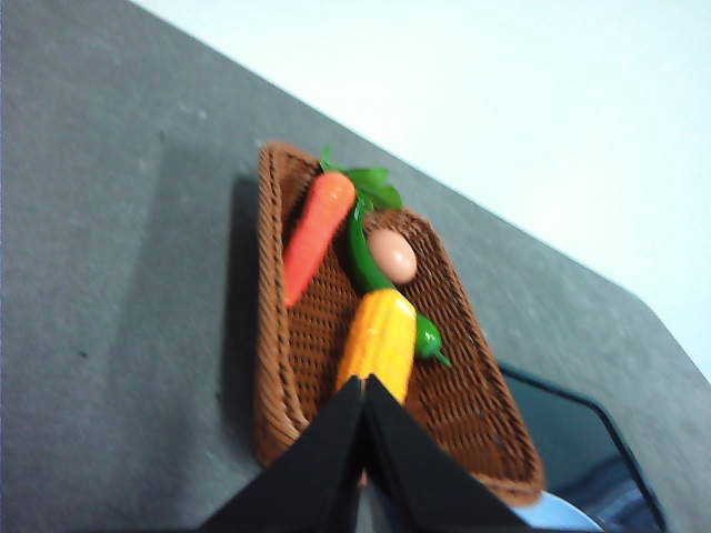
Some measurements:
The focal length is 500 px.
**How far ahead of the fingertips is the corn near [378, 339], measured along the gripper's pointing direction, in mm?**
Around 187 mm forward.

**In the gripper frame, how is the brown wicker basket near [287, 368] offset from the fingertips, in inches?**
Go 1.5 in left, 2.5 in down and 4.4 in forward.

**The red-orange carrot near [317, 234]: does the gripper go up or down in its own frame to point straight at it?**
In the end effector's frame, the vertical direction toward the red-orange carrot near [317, 234] is down.

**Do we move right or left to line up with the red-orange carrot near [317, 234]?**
Left!

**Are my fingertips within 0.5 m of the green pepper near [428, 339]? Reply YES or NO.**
YES

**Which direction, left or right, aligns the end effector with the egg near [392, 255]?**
Looks like right.

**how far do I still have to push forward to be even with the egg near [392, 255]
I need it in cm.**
Close to 32.8 cm.

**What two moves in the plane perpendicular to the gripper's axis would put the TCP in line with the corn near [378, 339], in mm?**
In the end effector's frame, pointing the fingers straight at the corn near [378, 339] calls for a shift of 8 mm right and 89 mm down.

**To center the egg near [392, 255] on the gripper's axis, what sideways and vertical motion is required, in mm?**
To center the egg near [392, 255] on the tool axis, the gripper moves 25 mm right and 80 mm down.

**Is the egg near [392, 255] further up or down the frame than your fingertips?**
The egg near [392, 255] is further up in the frame.

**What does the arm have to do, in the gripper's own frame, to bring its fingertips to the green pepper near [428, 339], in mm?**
The TCP reaches the green pepper near [428, 339] after a tool-frame translation of 49 mm right, 119 mm down and 242 mm forward.

